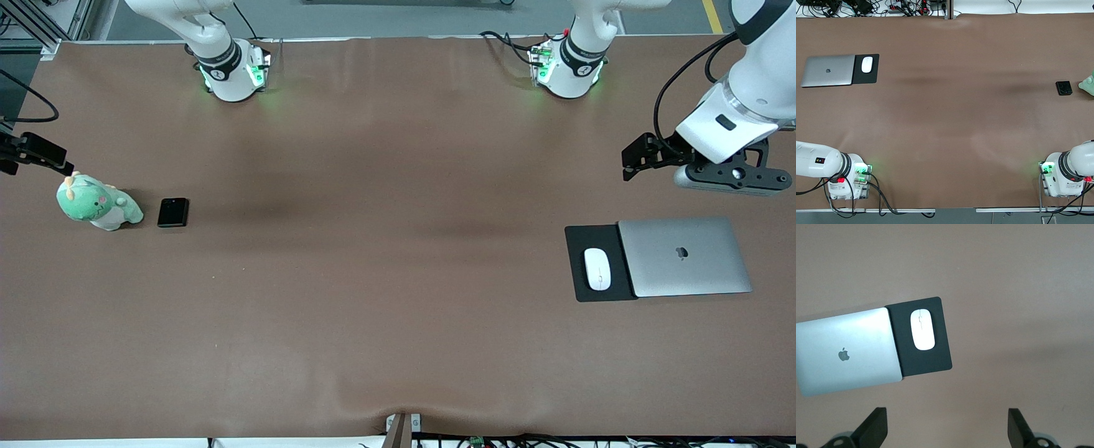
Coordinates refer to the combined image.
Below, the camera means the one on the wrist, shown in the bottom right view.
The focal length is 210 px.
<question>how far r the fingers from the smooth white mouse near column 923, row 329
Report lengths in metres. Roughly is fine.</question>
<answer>0.43</answer>
